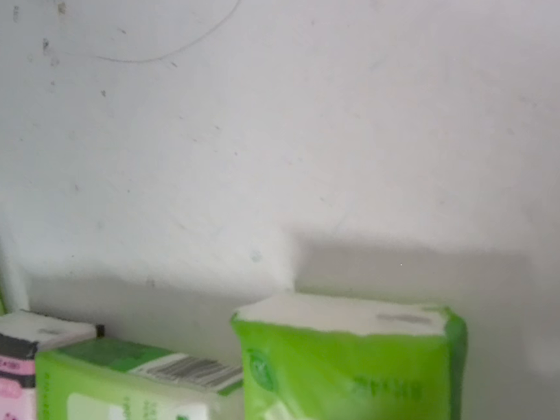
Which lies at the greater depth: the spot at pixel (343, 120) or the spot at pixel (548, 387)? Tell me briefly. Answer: Farther: the spot at pixel (343, 120)
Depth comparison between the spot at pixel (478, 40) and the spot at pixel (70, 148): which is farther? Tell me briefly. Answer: The spot at pixel (70, 148).
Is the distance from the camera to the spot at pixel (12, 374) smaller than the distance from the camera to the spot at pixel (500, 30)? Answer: No.
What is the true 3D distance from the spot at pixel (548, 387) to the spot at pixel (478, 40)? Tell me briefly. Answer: My estimate is 7.2 cm.
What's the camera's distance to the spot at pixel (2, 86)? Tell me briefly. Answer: It's about 18.7 cm away.
